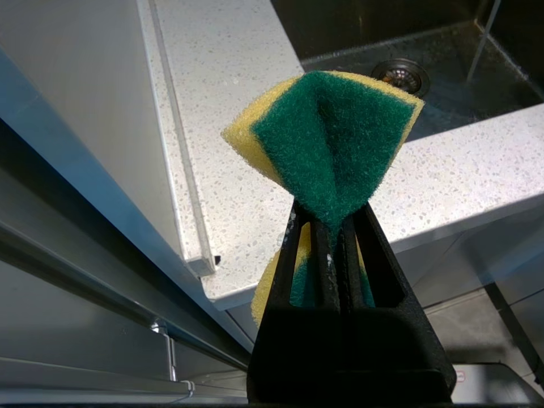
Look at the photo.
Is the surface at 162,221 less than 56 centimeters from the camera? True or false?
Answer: true
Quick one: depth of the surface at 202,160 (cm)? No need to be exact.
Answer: 39
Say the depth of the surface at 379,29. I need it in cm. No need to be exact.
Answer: 74
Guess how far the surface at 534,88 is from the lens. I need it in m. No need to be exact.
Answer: 0.68
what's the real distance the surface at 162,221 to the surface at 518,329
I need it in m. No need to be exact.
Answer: 1.15
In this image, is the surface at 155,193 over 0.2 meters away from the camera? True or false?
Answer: true
